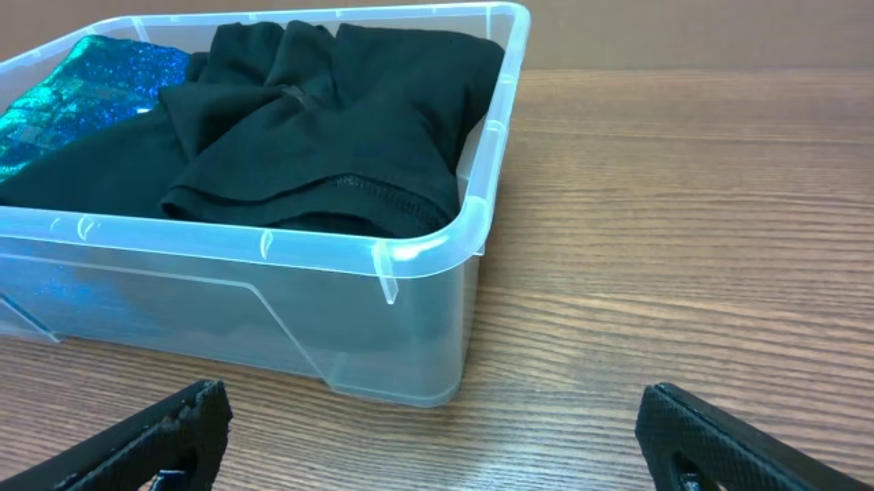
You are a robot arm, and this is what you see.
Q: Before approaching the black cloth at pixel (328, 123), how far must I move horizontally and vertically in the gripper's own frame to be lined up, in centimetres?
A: The sideways and vertical offset from the gripper's axis to the black cloth at pixel (328, 123) is 4.7 centimetres left and 3.8 centimetres up.
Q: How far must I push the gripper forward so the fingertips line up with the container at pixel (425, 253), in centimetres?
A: The container at pixel (425, 253) is 5.5 centimetres ahead.
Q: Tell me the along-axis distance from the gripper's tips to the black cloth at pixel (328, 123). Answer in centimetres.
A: The black cloth at pixel (328, 123) is 12.8 centimetres ahead.
